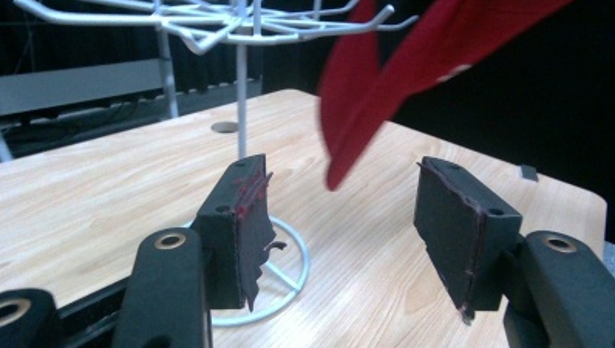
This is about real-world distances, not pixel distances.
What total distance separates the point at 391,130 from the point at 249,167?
0.538 meters

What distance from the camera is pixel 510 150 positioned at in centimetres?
122.6

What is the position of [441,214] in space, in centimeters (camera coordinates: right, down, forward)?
(3.6, 1.1, 9.0)

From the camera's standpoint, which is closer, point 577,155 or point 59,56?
point 577,155

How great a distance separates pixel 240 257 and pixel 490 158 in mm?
556

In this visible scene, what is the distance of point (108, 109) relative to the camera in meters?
2.076

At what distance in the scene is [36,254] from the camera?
297 millimetres

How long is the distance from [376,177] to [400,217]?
0.285ft

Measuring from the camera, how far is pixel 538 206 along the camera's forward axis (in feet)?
1.376

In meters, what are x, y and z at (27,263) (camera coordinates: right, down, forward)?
(-0.239, 0.076, 0.287)

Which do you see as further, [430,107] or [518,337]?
[430,107]

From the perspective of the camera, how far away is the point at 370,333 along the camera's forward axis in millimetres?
255

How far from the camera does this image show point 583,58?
1001 mm

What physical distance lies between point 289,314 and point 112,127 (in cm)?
196.7

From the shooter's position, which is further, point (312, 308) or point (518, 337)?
point (312, 308)

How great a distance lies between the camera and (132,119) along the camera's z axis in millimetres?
1968

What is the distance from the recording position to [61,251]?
302 millimetres
